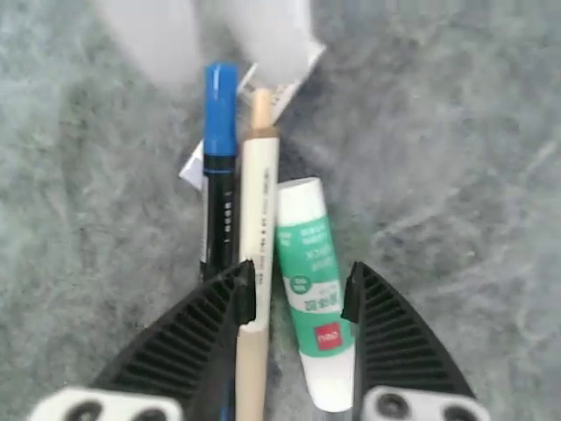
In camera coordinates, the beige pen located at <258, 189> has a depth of 5.1 inches.
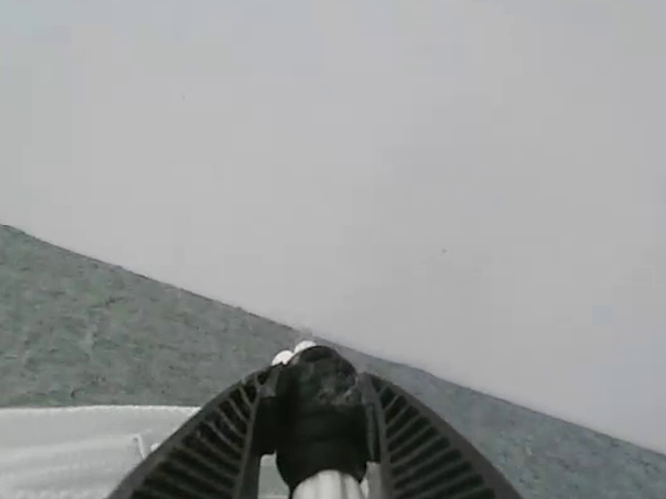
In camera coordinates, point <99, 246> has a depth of 21.3 inches.
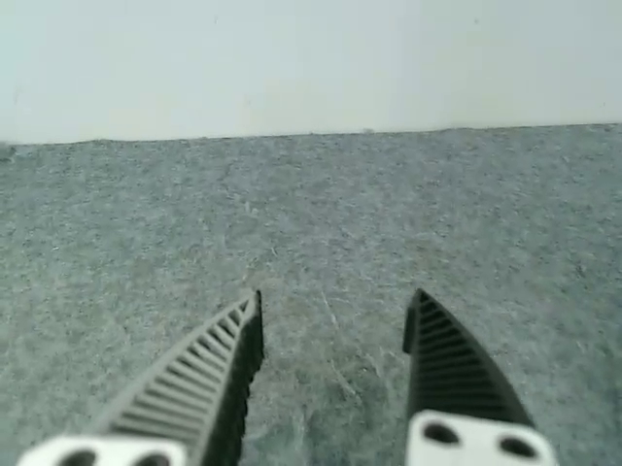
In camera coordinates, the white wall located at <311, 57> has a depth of 17.6 inches.
